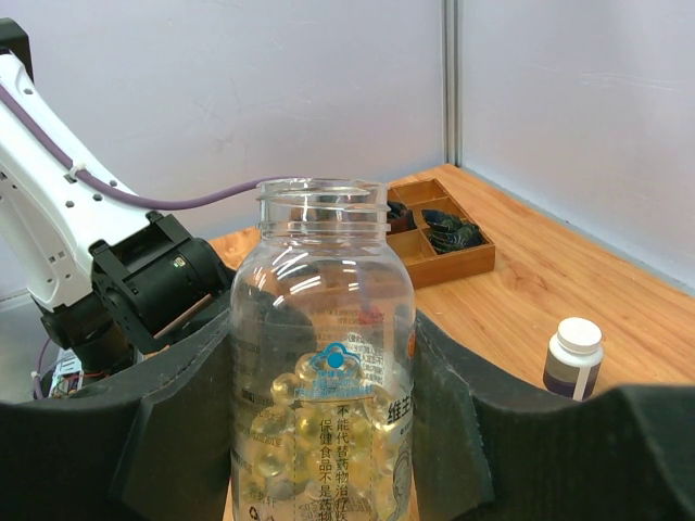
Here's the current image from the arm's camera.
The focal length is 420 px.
From the viewpoint of this photo, the spot at pixel (633, 30) is 54.3 centimetres away.
In camera coordinates, the spot at pixel (367, 212) has a depth of 10.1 centimetres.
By my estimate, the spot at pixel (384, 262) is 10.3 centimetres from the camera.
The spot at pixel (350, 267) lies at roughly 9.7 centimetres from the camera.
